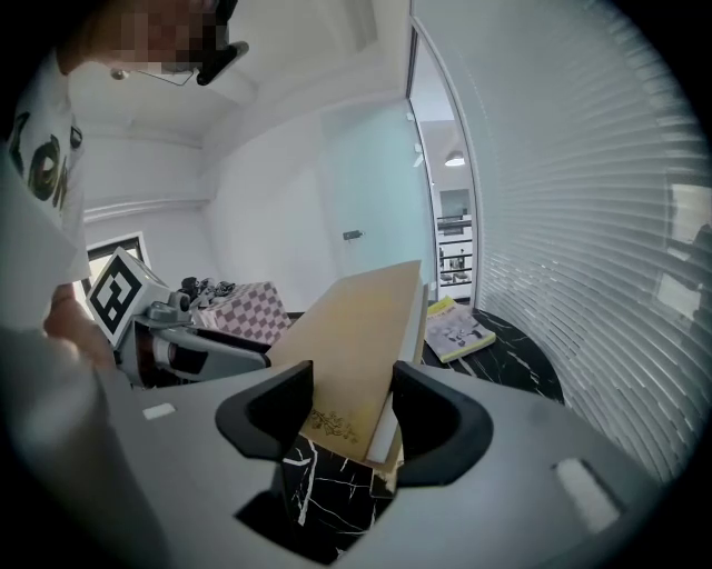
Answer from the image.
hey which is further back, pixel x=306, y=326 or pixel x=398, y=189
Pixel x=398, y=189
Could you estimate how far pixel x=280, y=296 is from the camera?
2.16 m
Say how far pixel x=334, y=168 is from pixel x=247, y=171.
1.19 m
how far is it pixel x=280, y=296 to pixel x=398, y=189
1.93 m
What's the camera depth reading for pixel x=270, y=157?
1.57 m
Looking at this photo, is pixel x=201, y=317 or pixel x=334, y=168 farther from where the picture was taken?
Pixel x=334, y=168
